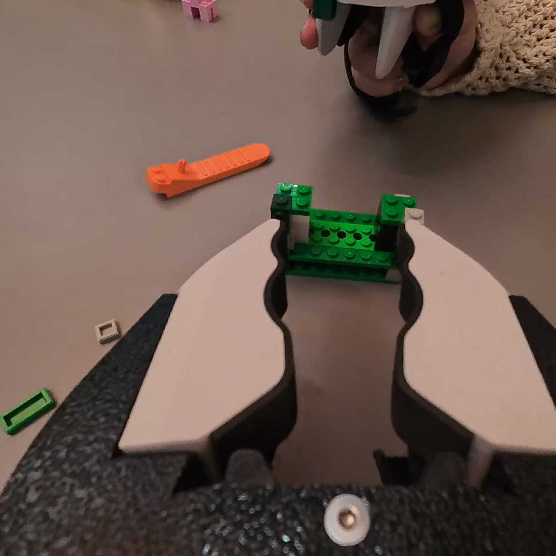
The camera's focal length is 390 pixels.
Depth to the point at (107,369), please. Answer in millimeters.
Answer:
The camera is 82 mm from the point at (107,369).
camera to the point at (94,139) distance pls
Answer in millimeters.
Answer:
Its depth is about 258 mm.
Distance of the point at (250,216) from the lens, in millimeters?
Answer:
Close to 219 mm.
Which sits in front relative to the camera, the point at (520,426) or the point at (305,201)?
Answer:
Pretty sure it's the point at (520,426).
